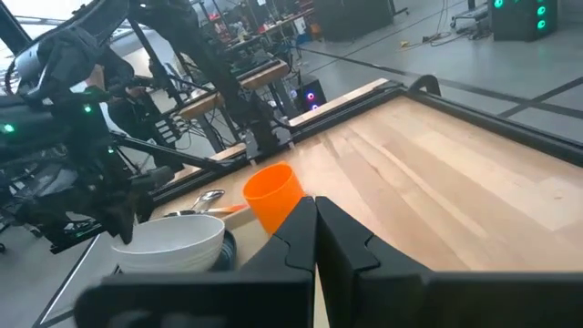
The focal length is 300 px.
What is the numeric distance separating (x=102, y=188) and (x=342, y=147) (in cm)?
45.6

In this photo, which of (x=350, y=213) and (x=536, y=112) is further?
(x=536, y=112)

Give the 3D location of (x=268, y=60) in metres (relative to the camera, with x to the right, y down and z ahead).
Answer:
(-0.157, -0.762, 2.205)

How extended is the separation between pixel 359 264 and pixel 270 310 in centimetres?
3.3

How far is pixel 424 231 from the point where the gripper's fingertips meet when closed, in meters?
0.315

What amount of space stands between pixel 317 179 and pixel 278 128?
25.4 centimetres

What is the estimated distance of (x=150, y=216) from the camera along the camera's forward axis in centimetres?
75.2

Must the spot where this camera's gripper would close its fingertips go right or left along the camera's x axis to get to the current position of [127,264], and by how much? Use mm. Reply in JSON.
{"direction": "left", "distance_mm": 215}

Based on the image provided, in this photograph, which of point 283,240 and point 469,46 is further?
point 469,46

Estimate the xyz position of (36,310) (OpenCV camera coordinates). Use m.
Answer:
(-1.890, 1.108, 2.190)

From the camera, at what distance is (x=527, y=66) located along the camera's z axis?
2.525m

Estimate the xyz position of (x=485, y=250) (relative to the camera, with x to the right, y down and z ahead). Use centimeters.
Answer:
(21.4, 9.5, 31.8)

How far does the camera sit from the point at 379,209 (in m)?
0.439

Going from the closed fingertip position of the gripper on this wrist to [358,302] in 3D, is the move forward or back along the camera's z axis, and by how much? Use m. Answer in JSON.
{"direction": "back", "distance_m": 0.046}

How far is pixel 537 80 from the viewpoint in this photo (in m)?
2.280

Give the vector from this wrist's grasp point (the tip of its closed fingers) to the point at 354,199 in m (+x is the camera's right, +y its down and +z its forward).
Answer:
(0.096, 0.043, 0.372)

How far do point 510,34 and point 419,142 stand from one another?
144.37 inches

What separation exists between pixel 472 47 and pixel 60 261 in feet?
16.213

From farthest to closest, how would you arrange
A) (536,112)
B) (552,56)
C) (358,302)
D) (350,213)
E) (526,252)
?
(552,56)
(536,112)
(350,213)
(526,252)
(358,302)

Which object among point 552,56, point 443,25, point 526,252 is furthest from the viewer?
point 443,25

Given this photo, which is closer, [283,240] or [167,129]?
[283,240]

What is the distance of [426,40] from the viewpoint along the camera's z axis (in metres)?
4.305

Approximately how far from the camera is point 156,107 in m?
2.048

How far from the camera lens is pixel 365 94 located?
811 mm

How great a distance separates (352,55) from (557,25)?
275.4cm

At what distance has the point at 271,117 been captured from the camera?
74.0cm

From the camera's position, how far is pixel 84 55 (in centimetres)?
37.0
